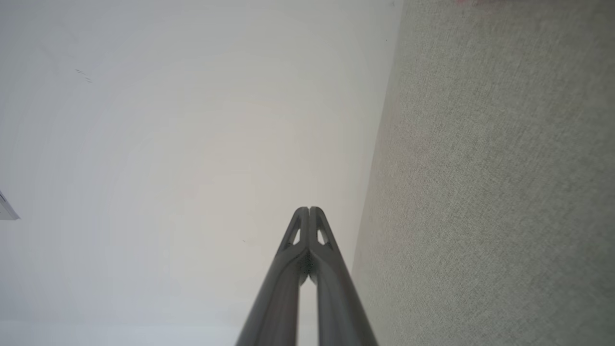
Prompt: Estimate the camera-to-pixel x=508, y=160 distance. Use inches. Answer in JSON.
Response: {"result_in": 5.3}

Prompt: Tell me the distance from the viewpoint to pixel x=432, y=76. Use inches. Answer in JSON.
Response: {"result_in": 8.0}

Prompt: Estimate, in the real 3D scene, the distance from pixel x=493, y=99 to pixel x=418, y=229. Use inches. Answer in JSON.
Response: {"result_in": 4.9}

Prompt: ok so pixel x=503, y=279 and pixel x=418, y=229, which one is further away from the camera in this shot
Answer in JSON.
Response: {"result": "pixel x=418, y=229"}

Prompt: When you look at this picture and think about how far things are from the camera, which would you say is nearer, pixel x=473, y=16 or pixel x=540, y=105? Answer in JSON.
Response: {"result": "pixel x=540, y=105"}

